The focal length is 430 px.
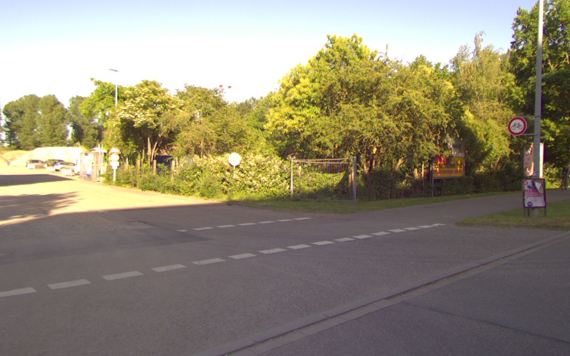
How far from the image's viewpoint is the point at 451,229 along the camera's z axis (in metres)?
10.9

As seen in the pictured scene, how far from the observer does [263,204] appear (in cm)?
1622

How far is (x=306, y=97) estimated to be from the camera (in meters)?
23.7

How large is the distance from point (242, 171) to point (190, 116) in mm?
9741

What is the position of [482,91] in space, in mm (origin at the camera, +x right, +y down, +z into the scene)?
(19294, -8148, 42629)

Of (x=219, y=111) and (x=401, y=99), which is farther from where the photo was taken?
(x=219, y=111)

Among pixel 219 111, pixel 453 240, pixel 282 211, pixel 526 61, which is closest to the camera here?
pixel 453 240

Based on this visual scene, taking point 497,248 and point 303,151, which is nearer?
point 497,248

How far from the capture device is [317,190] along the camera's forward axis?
2091 centimetres

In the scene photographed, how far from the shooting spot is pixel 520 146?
30.9 m

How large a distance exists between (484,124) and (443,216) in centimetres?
1821

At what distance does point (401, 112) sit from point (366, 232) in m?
11.4

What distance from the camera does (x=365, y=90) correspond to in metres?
24.9

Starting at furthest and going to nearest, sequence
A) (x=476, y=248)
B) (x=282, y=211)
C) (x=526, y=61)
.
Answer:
(x=526, y=61) > (x=282, y=211) > (x=476, y=248)

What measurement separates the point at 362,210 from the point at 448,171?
47.3 ft

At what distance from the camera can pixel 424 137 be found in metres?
22.3

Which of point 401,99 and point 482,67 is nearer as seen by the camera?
point 401,99

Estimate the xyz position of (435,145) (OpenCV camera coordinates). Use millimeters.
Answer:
(8217, -1703, 23835)

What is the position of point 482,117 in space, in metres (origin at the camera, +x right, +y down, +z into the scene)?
(13.81, -4.07, 30.54)

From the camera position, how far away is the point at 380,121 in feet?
63.0

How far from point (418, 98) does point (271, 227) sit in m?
11.8

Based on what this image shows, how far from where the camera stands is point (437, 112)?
67.4 feet

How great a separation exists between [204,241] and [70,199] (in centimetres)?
1214
